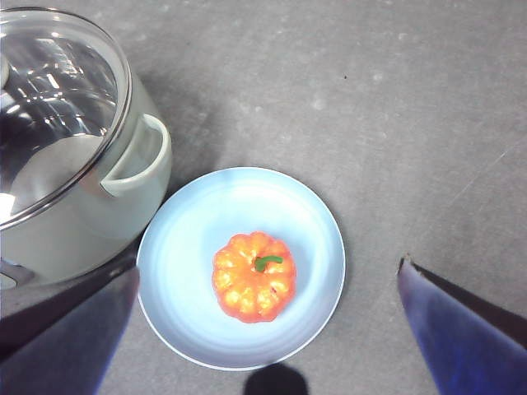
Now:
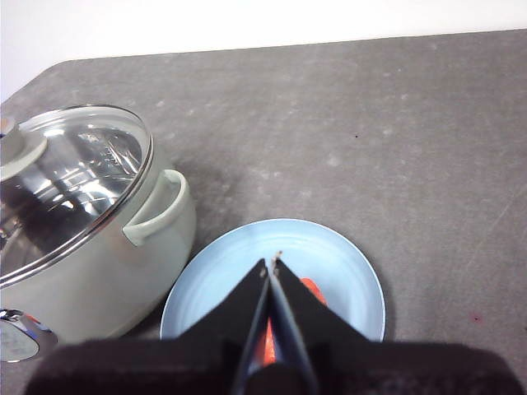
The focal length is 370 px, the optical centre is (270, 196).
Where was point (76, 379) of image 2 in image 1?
on the gripper
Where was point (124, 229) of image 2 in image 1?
[103, 182]
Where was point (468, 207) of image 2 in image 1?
[436, 177]
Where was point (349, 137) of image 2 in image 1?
[338, 76]
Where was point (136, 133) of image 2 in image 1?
[109, 59]
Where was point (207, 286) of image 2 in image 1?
[180, 225]
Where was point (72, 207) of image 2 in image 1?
[31, 120]
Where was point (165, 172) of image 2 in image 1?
[145, 117]
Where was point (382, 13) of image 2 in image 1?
out of view
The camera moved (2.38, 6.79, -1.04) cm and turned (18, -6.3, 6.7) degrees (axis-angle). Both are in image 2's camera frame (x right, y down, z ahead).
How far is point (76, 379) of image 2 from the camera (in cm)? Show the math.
In image 1: it moves with the camera, so can't triangulate
Depth ≈ 5.2 cm
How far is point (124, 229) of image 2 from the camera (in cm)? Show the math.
In image 1: (103, 182)
Lens distortion: small
Without the rotation = (103, 182) rotated by (-18, 6.3, -6.7) degrees = (150, 317)
Parallax in y = 317 − 229 = 88 px
Pixels from centre = 317 − 196 = 121 px
Depth = (focal length × move down − pixels from centre × move ahead) ÷ parallax = (370 × 6.79 − 121 × (-1.04)) ÷ 88 = (2512.3 − (-125.84)) ÷ 88 = 2638.14 ÷ 88 = 30.0 cm
